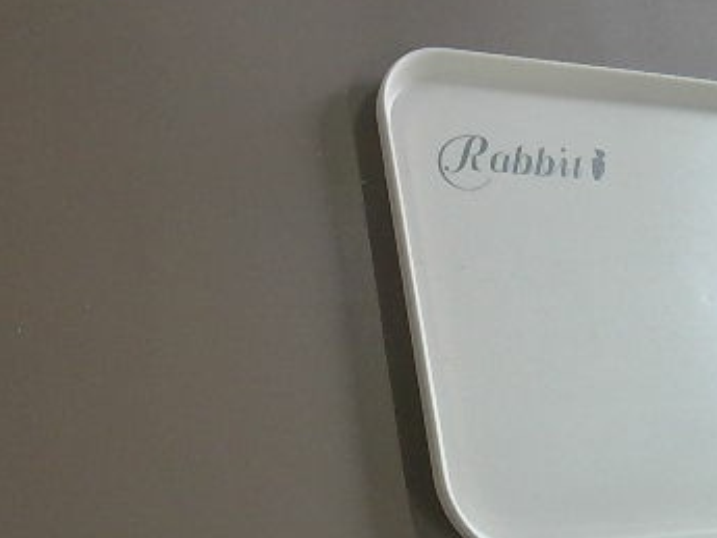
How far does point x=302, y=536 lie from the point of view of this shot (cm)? That's 32.8 centimeters.
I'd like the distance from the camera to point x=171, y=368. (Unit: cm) Its depth is about 33.5 centimeters.
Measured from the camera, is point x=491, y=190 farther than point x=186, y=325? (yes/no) Yes.
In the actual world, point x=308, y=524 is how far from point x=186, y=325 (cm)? About 8.3 centimeters apart.
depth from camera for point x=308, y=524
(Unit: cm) Estimated at 33.1 centimeters.
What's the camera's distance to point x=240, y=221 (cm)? Maybe 37.0 centimeters.
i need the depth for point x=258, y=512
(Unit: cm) Maybe 32.6 centimeters.
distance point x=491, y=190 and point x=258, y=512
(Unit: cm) Close to 17.6 centimeters.
